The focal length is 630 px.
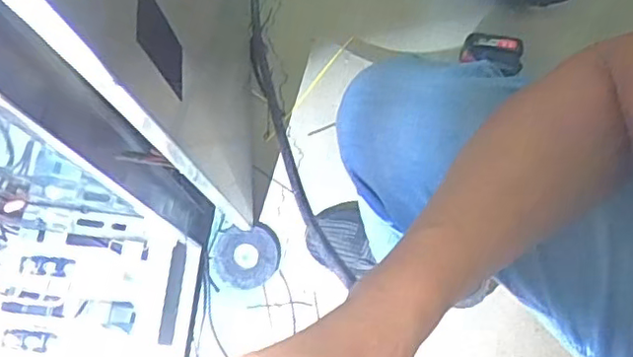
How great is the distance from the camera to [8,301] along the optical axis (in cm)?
74.4

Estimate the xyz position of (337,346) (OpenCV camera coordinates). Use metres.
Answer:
(0.010, 0.079, 0.294)

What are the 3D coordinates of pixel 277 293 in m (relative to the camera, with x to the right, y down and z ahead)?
(-0.060, 0.178, 0.967)

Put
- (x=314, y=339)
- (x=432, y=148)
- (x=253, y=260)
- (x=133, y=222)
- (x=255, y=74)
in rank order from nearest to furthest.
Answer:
(x=314, y=339) → (x=432, y=148) → (x=133, y=222) → (x=253, y=260) → (x=255, y=74)

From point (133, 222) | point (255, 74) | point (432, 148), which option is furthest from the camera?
point (255, 74)

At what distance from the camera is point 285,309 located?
0.965 m

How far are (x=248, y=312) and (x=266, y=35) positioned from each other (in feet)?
1.563

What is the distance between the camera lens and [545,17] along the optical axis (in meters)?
1.040

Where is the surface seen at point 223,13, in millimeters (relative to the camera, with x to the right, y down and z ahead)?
(-159, -281, 1064)

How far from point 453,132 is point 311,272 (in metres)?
0.561

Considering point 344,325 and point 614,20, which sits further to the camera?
point 614,20

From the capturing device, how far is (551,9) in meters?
1.037

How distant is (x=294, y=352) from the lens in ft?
0.950

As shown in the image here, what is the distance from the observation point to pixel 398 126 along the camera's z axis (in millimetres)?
460

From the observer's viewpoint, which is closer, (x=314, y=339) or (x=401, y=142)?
(x=314, y=339)

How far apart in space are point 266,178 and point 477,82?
590 millimetres

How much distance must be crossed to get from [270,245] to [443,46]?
1.654 feet

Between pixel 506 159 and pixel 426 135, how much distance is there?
0.304 feet

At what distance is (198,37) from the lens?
1.103m

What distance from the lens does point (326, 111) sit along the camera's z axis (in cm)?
106.0

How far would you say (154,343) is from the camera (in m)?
0.941

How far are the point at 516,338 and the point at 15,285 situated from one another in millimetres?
717

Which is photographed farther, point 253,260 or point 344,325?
point 253,260
